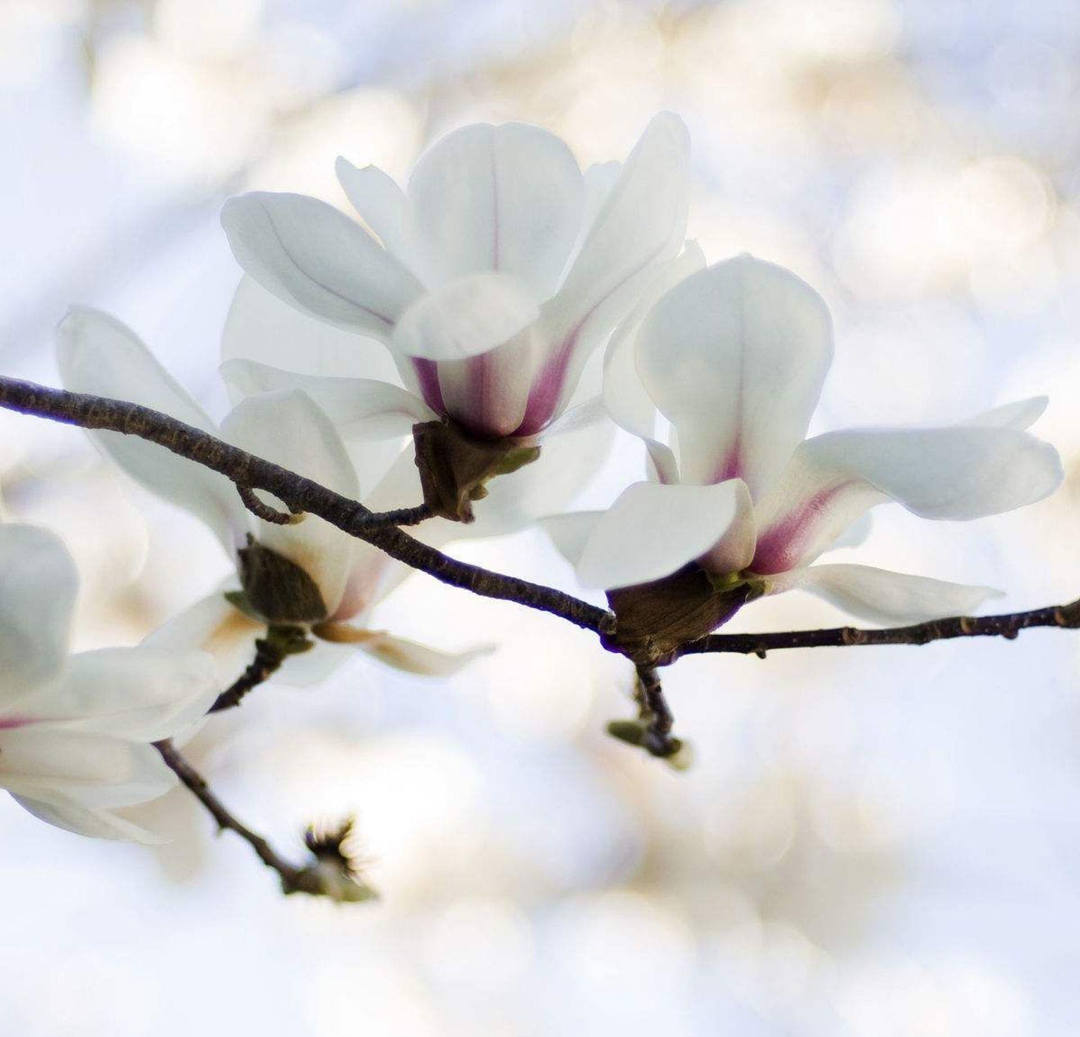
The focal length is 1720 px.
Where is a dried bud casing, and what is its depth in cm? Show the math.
Pixel: (673, 612)
Edges: (605, 635), (759, 582)
Size in the image = √((759 - 605)² + (635 - 582)²) = 163 px
True size ≈ 4.0 cm
Depth = focal length × true size / size in the image = 1720 × 4.0 / 163 = 42.2 cm
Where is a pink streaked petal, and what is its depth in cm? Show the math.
Pixel: (736, 368)
Edges: (727, 478), (746, 256)
Size in the image = √((746 - 727)² + (478 - 256)²) = 223 px
True size ≈ 5.1 cm
Depth = focal length × true size / size in the image = 1720 × 5.1 / 223 = 39.3 cm
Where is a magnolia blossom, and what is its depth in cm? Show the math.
Pixel: (766, 463)
Edges: (610, 407), (1047, 493)
Size in the image = √((1047 - 610)² + (493 - 407)²) = 445 px
True size ≈ 10.2 cm
Depth = focal length × true size / size in the image = 1720 × 10.2 / 445 = 39.4 cm
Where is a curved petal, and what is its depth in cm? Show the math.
Pixel: (902, 479)
Edges: (759, 511), (1055, 451)
Size in the image = √((1055 - 759)² + (511 - 451)²) = 302 px
True size ≈ 6.8 cm
Depth = focal length × true size / size in the image = 1720 × 6.8 / 302 = 38.7 cm
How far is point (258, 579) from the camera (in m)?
0.50
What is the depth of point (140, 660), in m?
0.42
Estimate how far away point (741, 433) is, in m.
0.41
